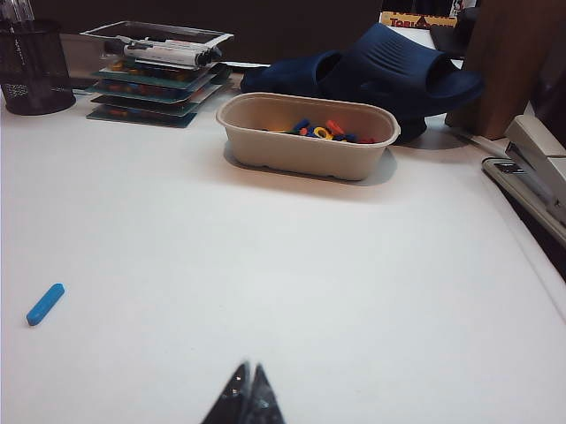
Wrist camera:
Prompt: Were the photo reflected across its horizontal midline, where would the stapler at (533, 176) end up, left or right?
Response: Right

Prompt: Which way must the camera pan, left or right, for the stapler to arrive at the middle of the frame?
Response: Right

